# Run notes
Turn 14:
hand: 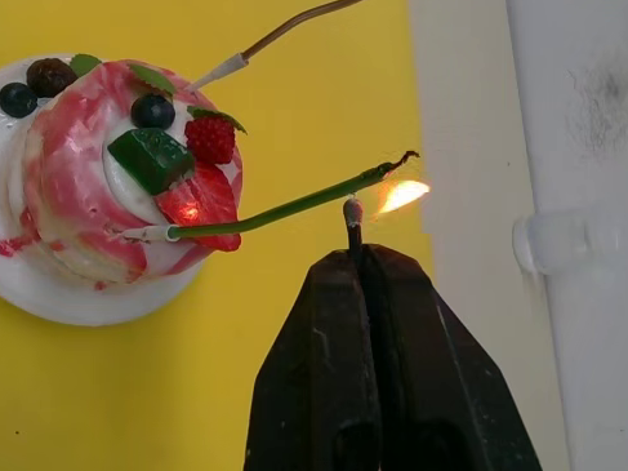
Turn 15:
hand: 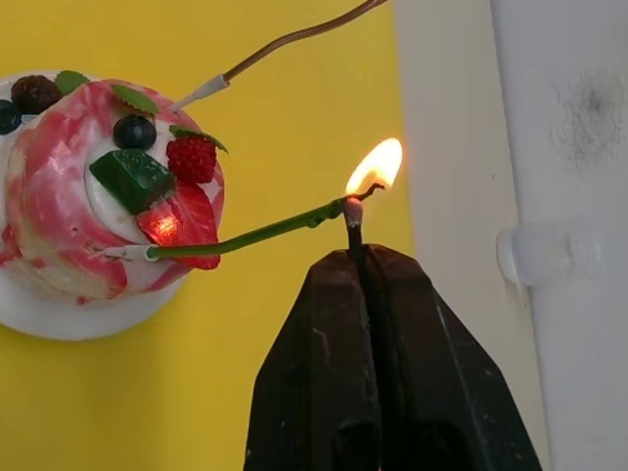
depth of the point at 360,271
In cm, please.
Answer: 9
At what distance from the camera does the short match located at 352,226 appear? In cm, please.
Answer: 11
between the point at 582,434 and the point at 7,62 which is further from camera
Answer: point at 582,434
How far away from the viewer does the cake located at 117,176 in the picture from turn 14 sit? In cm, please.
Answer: 17
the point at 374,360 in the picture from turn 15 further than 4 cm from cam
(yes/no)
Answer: Yes.
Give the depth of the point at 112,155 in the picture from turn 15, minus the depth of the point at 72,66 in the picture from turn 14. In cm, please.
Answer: -5
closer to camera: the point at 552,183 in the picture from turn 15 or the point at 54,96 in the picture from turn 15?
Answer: point at 54,96 in the picture from turn 15
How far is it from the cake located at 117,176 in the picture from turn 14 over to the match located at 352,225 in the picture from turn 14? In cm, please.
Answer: 10
